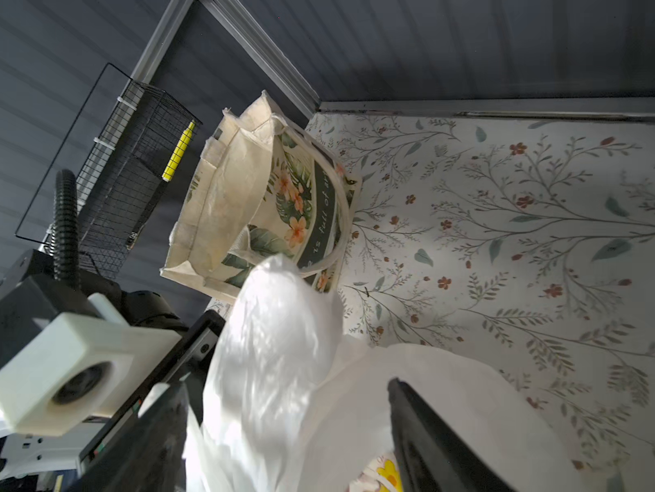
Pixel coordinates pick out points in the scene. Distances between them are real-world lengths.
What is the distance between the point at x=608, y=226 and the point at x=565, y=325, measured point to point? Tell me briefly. 0.105 meters or so.
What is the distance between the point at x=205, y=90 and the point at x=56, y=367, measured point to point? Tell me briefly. 0.671 meters or so.
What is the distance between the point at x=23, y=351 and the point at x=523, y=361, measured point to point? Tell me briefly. 0.401 meters or so.
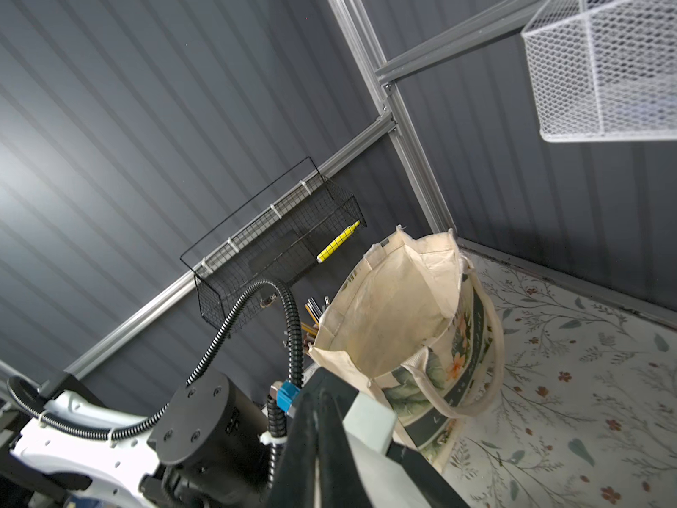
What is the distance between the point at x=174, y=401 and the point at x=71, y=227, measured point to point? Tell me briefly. 0.544 meters or so.
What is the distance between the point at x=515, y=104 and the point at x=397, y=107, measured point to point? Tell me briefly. 0.281 meters or so.
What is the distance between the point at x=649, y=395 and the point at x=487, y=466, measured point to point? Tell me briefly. 0.228 meters or so.
